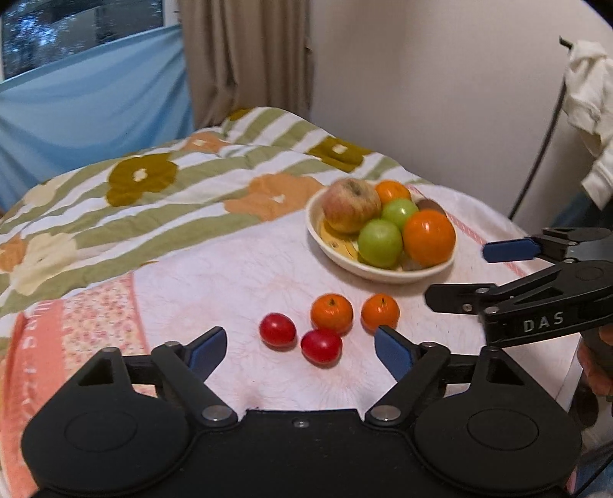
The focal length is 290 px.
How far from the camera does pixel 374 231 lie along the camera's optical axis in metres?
0.299

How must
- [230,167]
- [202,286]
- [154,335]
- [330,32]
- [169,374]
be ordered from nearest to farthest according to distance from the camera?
[169,374]
[154,335]
[202,286]
[230,167]
[330,32]

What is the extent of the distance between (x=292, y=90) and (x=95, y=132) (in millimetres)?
1032

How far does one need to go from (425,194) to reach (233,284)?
0.363 m

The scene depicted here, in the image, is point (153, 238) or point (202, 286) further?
point (153, 238)

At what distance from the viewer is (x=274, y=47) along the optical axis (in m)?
1.089

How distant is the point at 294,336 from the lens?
0.811 feet

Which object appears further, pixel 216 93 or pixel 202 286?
pixel 216 93

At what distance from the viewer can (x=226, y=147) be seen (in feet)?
3.278

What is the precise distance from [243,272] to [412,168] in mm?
1018

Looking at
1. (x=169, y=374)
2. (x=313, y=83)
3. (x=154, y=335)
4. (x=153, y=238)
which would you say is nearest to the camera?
(x=169, y=374)

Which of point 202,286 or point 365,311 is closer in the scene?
point 365,311

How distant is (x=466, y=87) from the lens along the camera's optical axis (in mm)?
711

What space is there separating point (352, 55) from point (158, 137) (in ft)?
3.348

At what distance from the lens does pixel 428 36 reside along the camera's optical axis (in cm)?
70.2

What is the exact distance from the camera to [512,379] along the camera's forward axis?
0.234ft

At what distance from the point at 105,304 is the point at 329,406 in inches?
10.46

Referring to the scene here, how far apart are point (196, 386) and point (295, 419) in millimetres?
31

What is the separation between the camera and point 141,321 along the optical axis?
26.0cm

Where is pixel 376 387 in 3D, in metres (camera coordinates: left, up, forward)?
(-0.063, -0.105, 0.224)

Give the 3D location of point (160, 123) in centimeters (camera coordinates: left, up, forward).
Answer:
(71.0, 71.7, 118.3)

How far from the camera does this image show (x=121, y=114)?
102.3 cm

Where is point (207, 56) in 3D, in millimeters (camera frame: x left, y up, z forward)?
(399, 891, 926)
